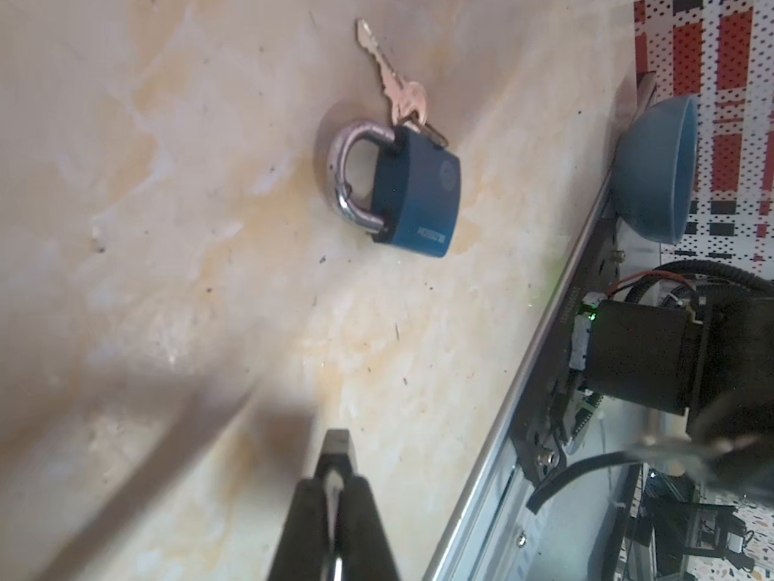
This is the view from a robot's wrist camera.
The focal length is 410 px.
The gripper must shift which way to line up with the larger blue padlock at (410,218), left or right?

Right.

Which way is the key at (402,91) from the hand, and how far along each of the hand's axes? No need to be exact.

3 centimeters to the right, 7 centimeters up, 10 centimeters forward.

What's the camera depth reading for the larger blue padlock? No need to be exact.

14 centimeters.

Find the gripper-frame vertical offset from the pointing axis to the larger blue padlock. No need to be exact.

4 centimeters up.

